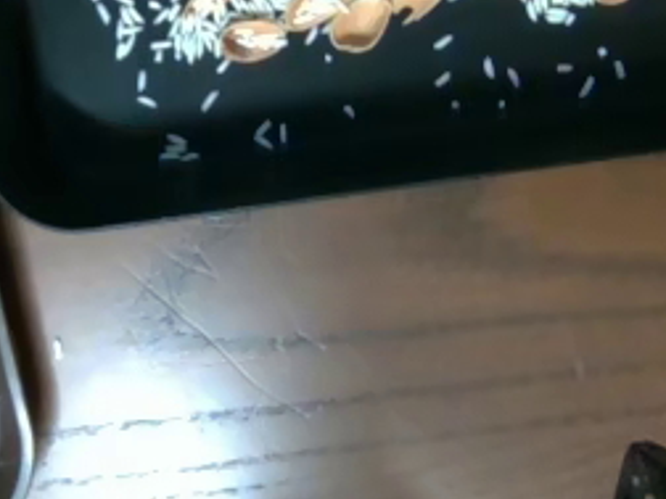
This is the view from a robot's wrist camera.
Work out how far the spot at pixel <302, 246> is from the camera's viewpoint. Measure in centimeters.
Around 27 centimeters.

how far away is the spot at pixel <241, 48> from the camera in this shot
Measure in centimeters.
The depth is 25 centimeters.

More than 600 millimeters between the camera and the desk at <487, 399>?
no

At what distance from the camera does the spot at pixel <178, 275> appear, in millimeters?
Maybe 272 millimeters.

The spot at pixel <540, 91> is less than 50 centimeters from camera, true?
yes

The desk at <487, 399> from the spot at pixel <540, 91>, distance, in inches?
About 4 inches apart.

